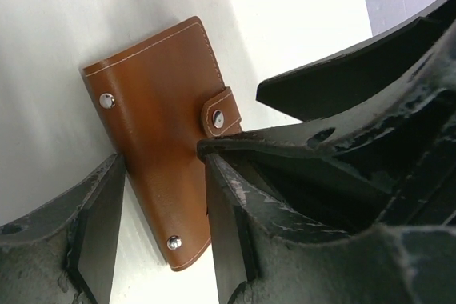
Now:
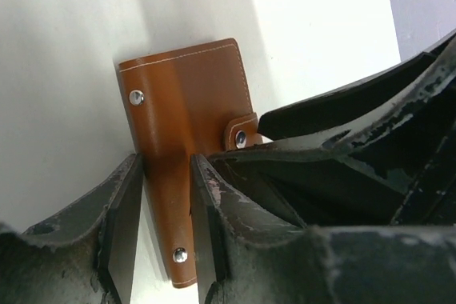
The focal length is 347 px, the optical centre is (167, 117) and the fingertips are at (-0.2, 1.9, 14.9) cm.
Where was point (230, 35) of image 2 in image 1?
[194, 12]
